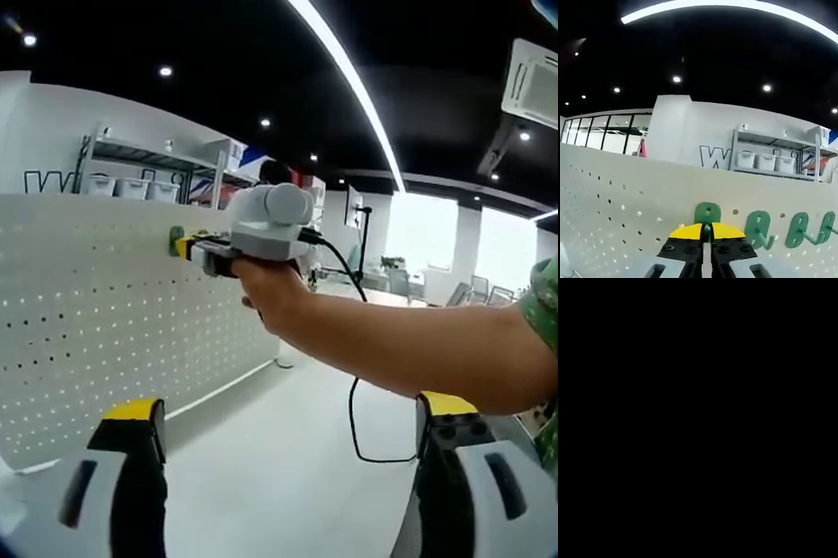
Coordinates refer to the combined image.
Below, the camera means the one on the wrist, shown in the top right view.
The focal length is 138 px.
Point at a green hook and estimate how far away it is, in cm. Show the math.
Pixel: (707, 212)
Edges: (695, 211), (721, 214)
Span in pixels = sqrt((721 - 695)^2 + (214 - 211)^2) = 26 px
True span ≈ 2.5 cm
Distance from the camera = focal length * true span / span in pixels = 138 * 2.5 / 26 = 13.3 cm
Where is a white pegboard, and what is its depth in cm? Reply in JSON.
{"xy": [614, 201], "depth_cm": 13.9}
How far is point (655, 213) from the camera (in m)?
0.132
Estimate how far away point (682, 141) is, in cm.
249.3
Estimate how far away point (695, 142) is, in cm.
258.3
